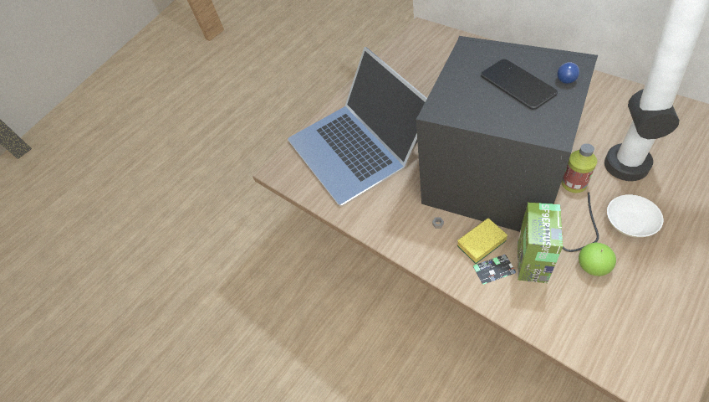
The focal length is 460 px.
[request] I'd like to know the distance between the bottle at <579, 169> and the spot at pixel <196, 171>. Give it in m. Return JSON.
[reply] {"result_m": 1.836}
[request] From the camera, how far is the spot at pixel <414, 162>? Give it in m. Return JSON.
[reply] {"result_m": 1.331}
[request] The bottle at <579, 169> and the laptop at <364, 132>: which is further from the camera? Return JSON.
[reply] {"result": "laptop"}
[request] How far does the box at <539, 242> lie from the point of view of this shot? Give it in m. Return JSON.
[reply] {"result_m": 0.939}
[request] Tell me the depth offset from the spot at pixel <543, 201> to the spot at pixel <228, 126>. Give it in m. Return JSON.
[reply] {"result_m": 1.489}
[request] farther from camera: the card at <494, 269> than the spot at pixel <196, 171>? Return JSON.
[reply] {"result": false}
